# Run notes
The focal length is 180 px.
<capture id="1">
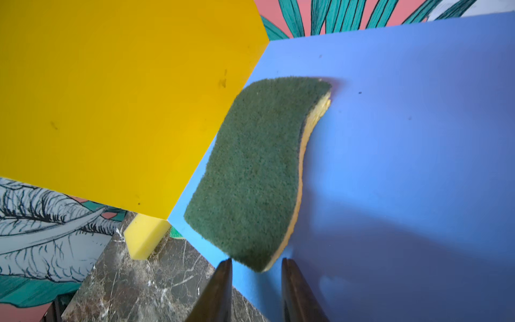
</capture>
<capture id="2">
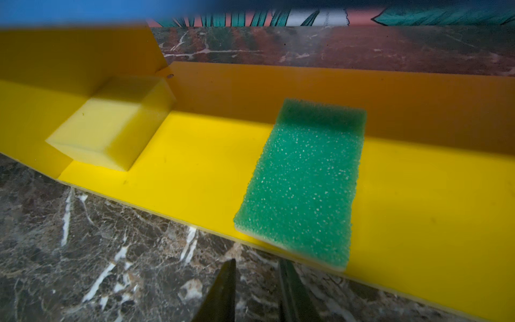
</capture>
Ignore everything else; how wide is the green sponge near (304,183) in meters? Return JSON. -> {"result_m": 0.066}
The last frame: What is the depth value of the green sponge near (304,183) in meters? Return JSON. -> {"result_m": 0.117}
